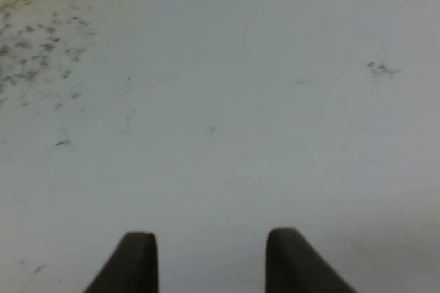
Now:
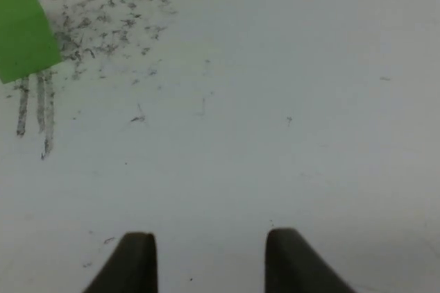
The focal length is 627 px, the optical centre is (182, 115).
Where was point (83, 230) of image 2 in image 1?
[13, 259]
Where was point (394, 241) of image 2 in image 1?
[314, 236]
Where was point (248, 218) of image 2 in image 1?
[175, 230]
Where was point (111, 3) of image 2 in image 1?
[29, 29]
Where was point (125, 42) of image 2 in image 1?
[45, 67]
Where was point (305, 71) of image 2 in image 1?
[223, 80]
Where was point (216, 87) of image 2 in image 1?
[138, 104]
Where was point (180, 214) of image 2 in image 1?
[110, 233]
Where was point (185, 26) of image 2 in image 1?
[104, 46]
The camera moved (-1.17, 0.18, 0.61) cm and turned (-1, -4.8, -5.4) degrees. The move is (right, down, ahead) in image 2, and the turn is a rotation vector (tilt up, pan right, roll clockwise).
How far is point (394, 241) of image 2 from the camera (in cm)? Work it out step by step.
In image 1: (314, 236)
Lens distortion: small
Without the rotation = (314, 236) rotated by (1, 4.8, 5.4) degrees = (358, 242)
Parallax in x = 358 − 394 = -36 px
Pixels from centre = 358 − 182 = 176 px
Depth = (focal length × move right − pixels from centre × move ahead) ÷ parallax = (627 × (-1.17) − 176 × 0.61) ÷ (-36) = (-733.59 − 107.36) ÷ (-36) = -840.95 ÷ (-36) = 23.4 cm
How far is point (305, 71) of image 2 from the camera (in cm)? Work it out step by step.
In image 1: (223, 80)
Lens distortion: small
Without the rotation = (223, 80) rotated by (1, 4.8, 5.4) degrees = (280, 75)
Parallax in x = 280 − 305 = -25 px
Pixels from centre = 280 − 182 = 98 px
Depth = (focal length × move right − pixels from centre × move ahead) ÷ parallax = (627 × (-1.17) − 98 × 0.61) ÷ (-25) = (-733.59 − 59.78) ÷ (-25) = -793.37 ÷ (-25) = 31.7 cm
